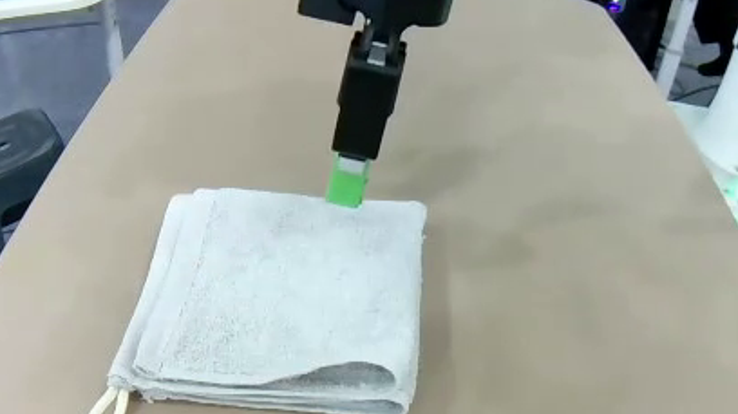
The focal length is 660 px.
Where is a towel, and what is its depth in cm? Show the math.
Pixel: (279, 304)
Opposite edges: (135, 316), (418, 331)
Size in the image = sqrt((418 - 135)**2 + (331 - 316)**2) = 283 px
True size ~ 18.1 cm
Depth = focal length * true size / size in the image = 660 * 18.1 / 283 = 42.2 cm
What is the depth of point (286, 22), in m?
0.729
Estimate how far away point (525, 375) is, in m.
0.391
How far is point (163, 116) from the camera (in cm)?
57.9
